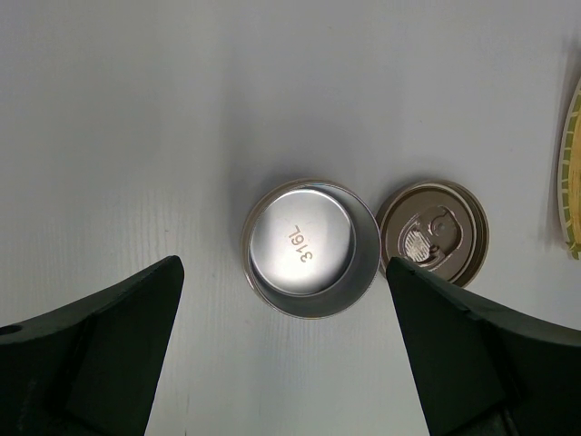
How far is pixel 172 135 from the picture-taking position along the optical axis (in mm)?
302

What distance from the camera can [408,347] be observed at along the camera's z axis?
12.9 centimetres

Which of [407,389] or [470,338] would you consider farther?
[407,389]

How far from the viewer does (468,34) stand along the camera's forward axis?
342 mm

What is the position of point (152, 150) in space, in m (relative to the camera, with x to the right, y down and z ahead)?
(-0.119, -0.060, 0.300)

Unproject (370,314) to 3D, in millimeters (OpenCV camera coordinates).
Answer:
(78, 92, 349)

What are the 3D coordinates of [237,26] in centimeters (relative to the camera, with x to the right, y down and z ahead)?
(-4.7, -16.8, 30.4)

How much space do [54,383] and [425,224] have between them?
328 millimetres

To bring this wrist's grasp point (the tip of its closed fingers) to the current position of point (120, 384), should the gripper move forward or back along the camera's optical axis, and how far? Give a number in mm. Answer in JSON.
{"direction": "back", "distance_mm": 54}

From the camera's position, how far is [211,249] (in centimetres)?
31.6

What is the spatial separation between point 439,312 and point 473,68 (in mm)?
332

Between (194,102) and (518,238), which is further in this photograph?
(518,238)

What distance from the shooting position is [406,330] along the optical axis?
130 millimetres

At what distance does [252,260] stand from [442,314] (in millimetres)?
233

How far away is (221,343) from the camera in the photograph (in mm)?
324

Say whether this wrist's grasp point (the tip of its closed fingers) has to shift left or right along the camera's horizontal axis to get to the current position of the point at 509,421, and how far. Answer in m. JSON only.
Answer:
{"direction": "right", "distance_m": 0.047}

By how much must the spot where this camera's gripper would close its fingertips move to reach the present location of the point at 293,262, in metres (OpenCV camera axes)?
(0.003, 0.018, 0.175)

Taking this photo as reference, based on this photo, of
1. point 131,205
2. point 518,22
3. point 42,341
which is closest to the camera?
point 42,341

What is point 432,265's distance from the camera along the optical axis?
0.349m

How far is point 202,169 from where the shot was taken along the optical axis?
30.9 cm

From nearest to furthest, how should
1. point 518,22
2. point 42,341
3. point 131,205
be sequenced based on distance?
point 42,341 < point 131,205 < point 518,22

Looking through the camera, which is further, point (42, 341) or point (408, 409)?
point (408, 409)

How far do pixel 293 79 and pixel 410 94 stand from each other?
0.375 feet

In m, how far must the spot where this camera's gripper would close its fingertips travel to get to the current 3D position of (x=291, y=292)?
0.182

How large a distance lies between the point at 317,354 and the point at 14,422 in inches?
11.93

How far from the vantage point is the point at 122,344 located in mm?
96

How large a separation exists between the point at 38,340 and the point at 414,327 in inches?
4.20
